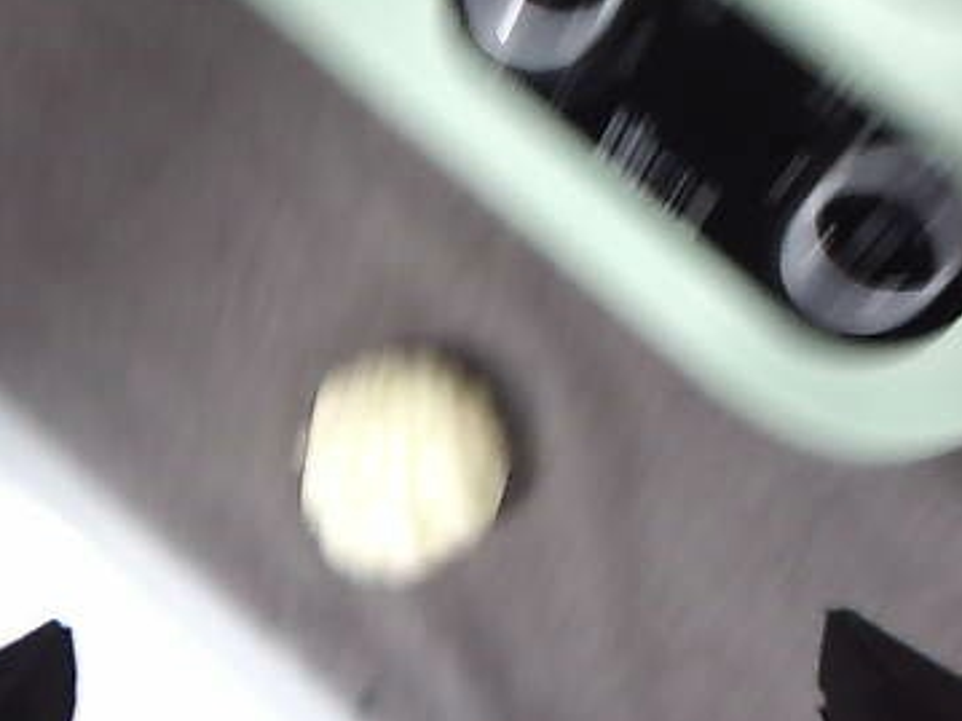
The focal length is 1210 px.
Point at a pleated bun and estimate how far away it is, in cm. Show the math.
Pixel: (403, 465)
Edges: (304, 469), (510, 469)
Span in the image = 510 - 304 = 206 px
Actual span ~ 5.3 cm
Distance = focal length * actual span / span in the image = 1210 * 5.3 / 206 = 31.1 cm
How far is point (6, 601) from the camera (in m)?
0.355
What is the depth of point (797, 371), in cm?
25.6
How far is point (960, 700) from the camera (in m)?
0.100
